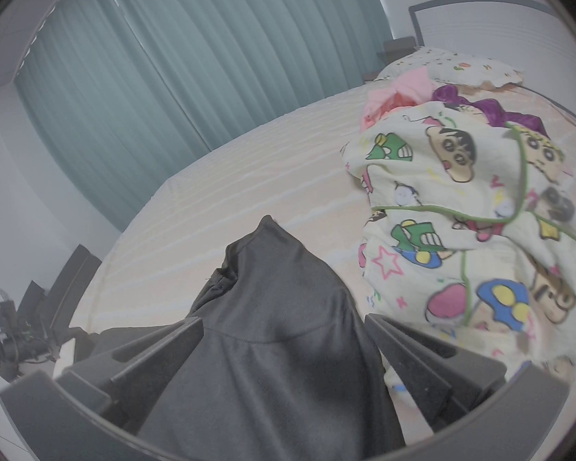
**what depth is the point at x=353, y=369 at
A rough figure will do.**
Looks like 10 centimeters.

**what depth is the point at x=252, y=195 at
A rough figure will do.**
Looks like 34 centimeters.

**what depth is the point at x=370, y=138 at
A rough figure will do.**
Looks like 17 centimeters.

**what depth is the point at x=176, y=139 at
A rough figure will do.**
Looks like 118 centimeters.

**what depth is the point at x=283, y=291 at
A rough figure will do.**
Looks like 16 centimeters.

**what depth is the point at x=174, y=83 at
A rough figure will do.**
Looks like 90 centimeters.

